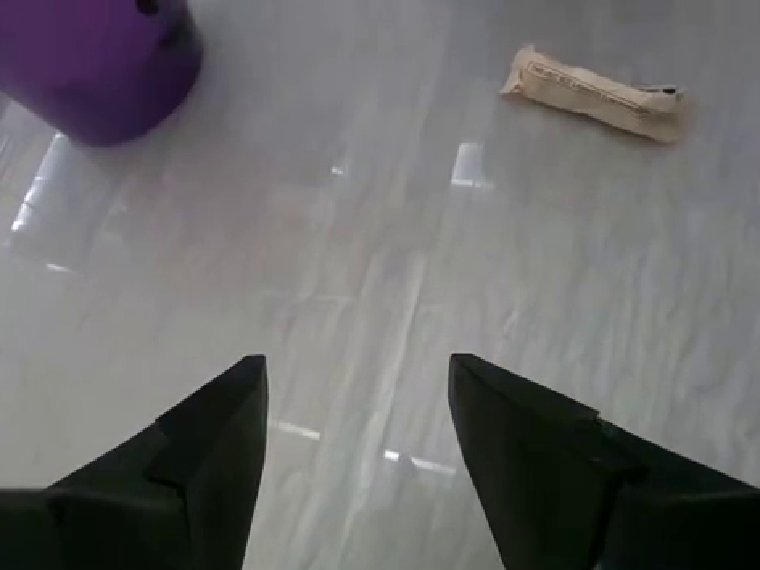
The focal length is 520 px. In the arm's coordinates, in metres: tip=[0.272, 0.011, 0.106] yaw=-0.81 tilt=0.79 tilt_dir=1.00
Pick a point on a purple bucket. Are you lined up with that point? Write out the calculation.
Purple bucket: pixel (90, 58)
Going straight down, the gripper lands at: (400, 452)
Error right in the image: about -0.132 m
Error up in the image: about 0.182 m
Image right, in the arm's axes = (cos(yaw), sin(yaw)) = (cos(-0.81), sin(-0.81)) = (0.689, -0.724)
Image up, in the arm's axes = (-sin(yaw), cos(yaw)) = (0.724, 0.689)
Move = error right * image right + error up * image up = -0.132 * (0.689, -0.724) + 0.182 * (0.724, 0.689) = (0.041, 0.221) m
Target = tip + move = (0.272, 0.011) + (0.041, 0.221) = (0.313, 0.232) m
Distance to move = sqrt(0.041^2 + 0.221^2) = 0.225 m
Lined up (within 0.02 m)? 0.225 >= 0.02, so no
